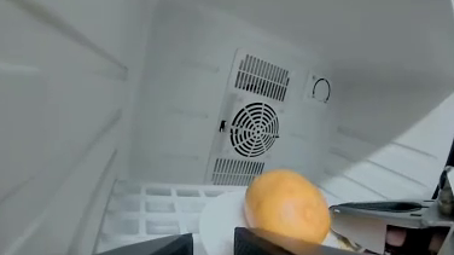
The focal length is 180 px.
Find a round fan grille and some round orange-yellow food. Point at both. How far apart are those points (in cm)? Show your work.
Round fan grille: pixel (256, 123), depth ≈ 24.5 cm
Round orange-yellow food: pixel (267, 212), depth ≈ 12.4 cm
Difference across the image ≈ 7.7 cm
Depth difference = 24.5 - 12.4 = 12.1 cm
Total distance = √(difference across the image² + depth difference²) = √(7.7² + 12.1²) = 14.3 cm
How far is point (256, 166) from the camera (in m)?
0.29
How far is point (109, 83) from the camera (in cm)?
10.7
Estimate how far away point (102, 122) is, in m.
0.11
